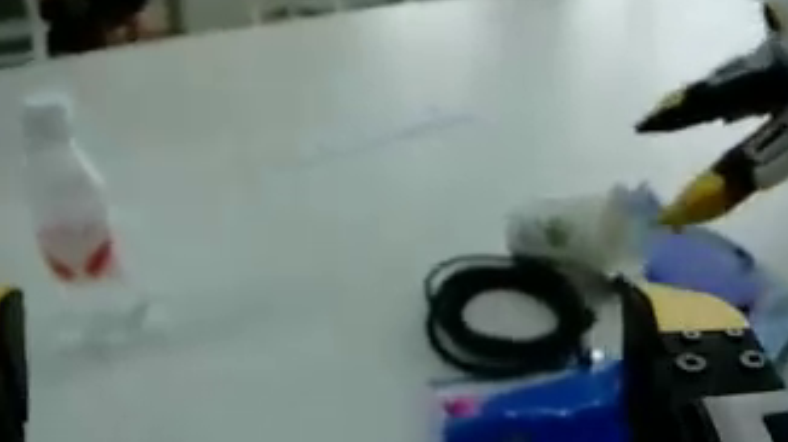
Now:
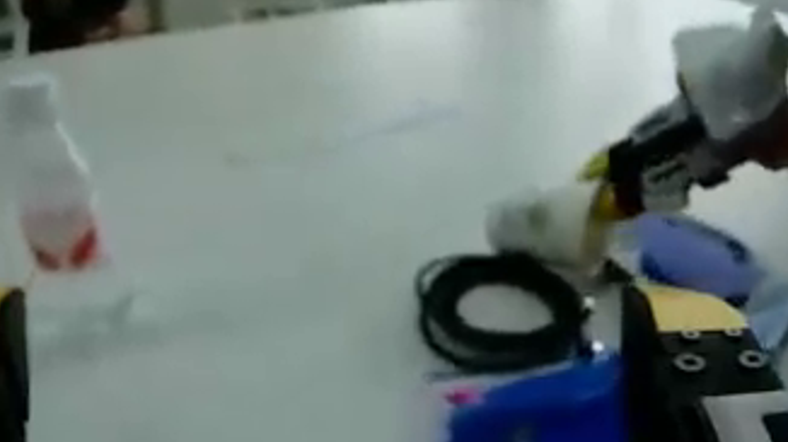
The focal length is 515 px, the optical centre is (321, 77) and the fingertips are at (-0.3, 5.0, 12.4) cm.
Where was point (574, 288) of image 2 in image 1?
[579, 294]
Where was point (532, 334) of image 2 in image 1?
[536, 341]
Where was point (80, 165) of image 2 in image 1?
[96, 179]
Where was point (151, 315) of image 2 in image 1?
[164, 322]
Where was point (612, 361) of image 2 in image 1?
[612, 368]
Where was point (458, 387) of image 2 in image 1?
[458, 395]
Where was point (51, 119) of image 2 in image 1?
[66, 136]
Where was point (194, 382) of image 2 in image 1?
[204, 387]
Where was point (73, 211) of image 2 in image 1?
[89, 226]
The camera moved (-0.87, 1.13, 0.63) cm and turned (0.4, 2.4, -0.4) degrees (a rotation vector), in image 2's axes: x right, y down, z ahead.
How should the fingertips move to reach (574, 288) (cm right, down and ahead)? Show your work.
Match in image 1: (579, 294)
Lens distortion: too large to triangulate
Depth ≈ 29.5 cm
Right of the camera ≈ 17.0 cm
Down from the camera ≈ 14.2 cm
From the fingertips = (right, down, depth) - fingertips = (17.0, 14.2, 29.5) - (-0.3, 5.0, 12.4) = (17.3, 9.2, 17.1) cm
Between the fingers? no
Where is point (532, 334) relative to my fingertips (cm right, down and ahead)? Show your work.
Match in image 1: (536, 341)
Lens distortion: too large to triangulate
Depth ≈ 26.4 cm
Right of the camera ≈ 12.8 cm
Down from the camera ≈ 15.6 cm
From the fingertips = (right, down, depth) - fingertips = (12.8, 15.6, 26.4) - (-0.3, 5.0, 12.4) = (13.1, 10.6, 14.0) cm
Between the fingers? no
